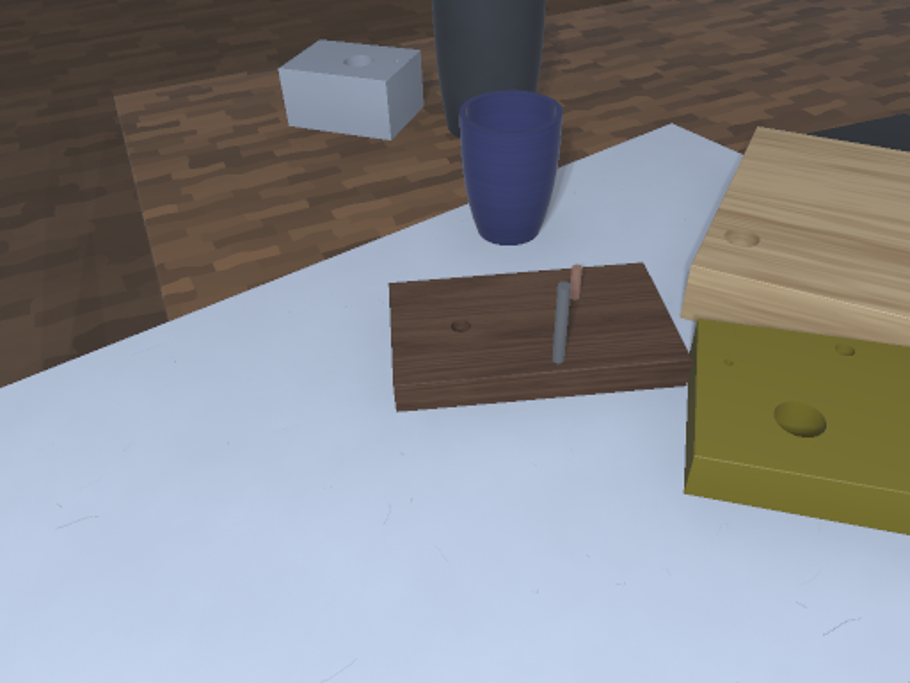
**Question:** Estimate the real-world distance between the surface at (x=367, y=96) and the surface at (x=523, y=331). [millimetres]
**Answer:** 325 millimeters

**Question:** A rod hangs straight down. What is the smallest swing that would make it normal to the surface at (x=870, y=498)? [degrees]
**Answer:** 90°

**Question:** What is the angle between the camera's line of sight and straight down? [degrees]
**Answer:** 49°

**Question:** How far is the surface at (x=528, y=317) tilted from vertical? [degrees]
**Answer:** 90°

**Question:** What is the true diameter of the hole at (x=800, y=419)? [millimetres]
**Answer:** 24 millimeters

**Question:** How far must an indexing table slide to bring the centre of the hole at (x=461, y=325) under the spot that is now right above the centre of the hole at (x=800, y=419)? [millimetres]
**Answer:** 185 millimeters

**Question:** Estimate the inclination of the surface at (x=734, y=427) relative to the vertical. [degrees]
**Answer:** 90°

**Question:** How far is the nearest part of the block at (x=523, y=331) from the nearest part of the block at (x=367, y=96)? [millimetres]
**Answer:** 246 millimeters

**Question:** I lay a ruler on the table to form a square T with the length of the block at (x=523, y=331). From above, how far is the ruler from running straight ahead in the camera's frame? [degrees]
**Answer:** 5°

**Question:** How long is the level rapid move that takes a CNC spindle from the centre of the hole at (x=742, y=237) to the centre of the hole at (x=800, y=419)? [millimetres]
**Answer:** 141 millimeters

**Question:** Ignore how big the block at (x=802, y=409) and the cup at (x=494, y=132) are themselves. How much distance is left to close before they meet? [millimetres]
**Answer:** 142 millimeters

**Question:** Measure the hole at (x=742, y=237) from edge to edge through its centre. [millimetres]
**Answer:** 21 millimeters

